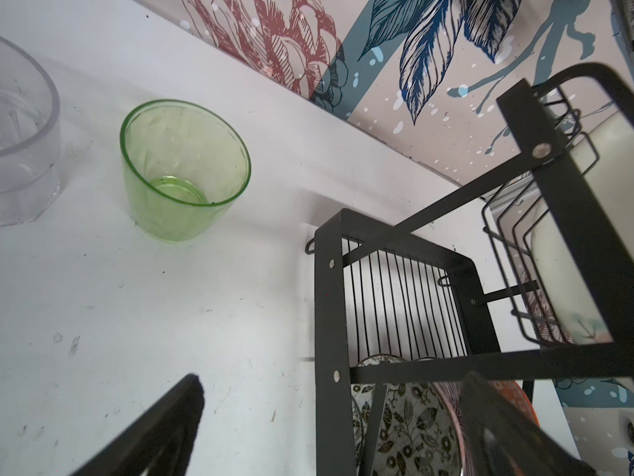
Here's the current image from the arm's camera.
(1) Estimate the camera's range to point (177, 415).
Solution: 85 millimetres
(2) Does the camera see point (563, 156) from a shorter distance than point (379, 305)?
Solution: Yes
(3) Of the two, point (521, 148) and point (49, 182), which one is farther back?
Solution: Point (49, 182)
